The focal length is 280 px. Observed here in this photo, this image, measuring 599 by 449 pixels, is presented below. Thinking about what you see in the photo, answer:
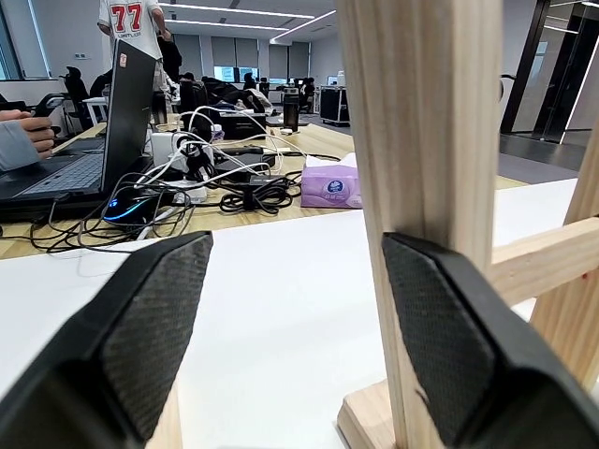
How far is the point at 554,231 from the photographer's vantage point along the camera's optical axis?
0.401 ft

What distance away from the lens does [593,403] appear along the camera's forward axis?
0.04 m

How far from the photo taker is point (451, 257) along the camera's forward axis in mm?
70

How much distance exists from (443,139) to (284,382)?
20.8cm

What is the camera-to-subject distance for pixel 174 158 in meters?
0.59

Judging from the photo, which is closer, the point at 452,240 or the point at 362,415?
the point at 452,240

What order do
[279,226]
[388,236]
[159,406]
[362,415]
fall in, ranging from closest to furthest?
[159,406] < [388,236] < [362,415] < [279,226]

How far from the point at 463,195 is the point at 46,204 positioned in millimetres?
620

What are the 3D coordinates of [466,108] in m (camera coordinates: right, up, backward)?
(0.043, 0.031, -0.071)

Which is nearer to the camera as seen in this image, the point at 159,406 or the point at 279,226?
the point at 159,406

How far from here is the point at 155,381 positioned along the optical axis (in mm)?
66

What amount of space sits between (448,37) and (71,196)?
23.86 inches

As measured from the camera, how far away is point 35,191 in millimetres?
516

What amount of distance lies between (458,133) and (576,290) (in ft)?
0.49

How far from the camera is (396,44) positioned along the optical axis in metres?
0.07

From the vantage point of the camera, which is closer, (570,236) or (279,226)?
(570,236)

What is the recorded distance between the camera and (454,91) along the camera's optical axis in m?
0.07

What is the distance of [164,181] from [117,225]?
142 millimetres

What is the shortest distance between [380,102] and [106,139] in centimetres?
52.7

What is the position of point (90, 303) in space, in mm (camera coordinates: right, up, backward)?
(-41, -15, -57)

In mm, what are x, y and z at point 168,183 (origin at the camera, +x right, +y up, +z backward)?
(-247, 92, -546)

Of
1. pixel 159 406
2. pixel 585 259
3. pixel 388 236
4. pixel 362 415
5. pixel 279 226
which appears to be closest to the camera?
pixel 159 406

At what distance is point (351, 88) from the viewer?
9.3 centimetres
